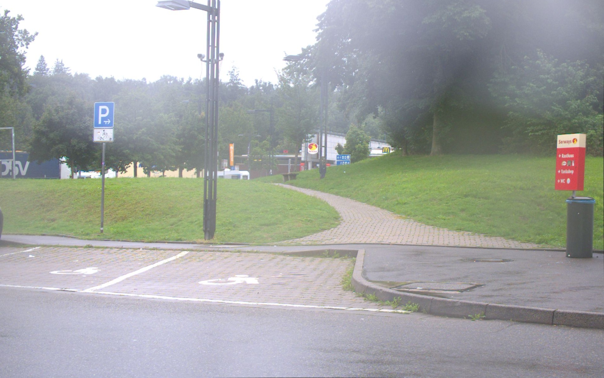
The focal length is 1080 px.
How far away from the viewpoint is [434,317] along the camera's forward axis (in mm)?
11846

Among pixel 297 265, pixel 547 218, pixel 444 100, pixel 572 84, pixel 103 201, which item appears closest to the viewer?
pixel 297 265

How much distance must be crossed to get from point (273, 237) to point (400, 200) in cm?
968

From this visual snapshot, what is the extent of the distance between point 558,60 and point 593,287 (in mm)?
28875

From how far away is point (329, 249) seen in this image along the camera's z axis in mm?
19712

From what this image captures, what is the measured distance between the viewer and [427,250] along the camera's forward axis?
61.8 feet

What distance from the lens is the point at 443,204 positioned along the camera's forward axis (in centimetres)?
2848

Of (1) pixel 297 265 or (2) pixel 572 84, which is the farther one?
(2) pixel 572 84

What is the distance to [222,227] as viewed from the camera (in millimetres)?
23244

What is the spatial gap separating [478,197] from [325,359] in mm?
20574

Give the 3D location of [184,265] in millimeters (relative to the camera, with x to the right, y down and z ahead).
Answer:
(-1967, 1361, 18391)

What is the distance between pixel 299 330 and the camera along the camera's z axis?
1056 centimetres

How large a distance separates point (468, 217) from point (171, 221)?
7.31 metres

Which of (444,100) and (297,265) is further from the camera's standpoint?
(444,100)

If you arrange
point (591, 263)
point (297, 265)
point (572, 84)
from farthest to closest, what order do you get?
point (572, 84) → point (297, 265) → point (591, 263)

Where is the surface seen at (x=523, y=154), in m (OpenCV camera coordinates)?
(8.73, -1.19, 42.01)

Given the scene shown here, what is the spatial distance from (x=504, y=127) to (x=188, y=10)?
29564mm

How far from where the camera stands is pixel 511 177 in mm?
31900

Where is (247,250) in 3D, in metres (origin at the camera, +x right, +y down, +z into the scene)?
(-0.99, 1.22, 20.21)

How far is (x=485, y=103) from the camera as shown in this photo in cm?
4943

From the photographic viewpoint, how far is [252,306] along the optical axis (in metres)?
13.0

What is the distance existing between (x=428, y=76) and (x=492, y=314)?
125 feet
